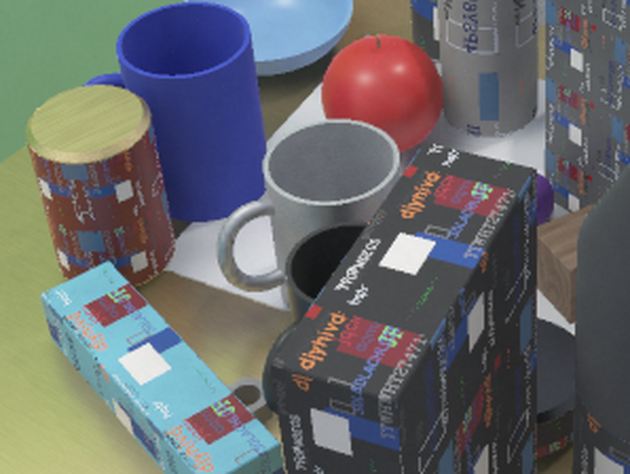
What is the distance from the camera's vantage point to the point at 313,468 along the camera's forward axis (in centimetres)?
66.6

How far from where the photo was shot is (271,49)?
1183 millimetres

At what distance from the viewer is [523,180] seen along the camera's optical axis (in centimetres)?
70.4

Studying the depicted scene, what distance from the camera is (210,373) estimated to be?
894mm

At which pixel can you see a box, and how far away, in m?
(624, 43), 0.898 m

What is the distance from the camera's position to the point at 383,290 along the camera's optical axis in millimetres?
660

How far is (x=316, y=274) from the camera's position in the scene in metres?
0.91

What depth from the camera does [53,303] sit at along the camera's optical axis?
0.95m

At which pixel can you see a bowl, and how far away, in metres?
(284, 11), 1.215 metres

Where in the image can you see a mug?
(197, 108)

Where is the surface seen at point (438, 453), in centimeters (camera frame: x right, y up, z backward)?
(5.2, -9.1, -67.9)

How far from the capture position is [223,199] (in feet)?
3.41
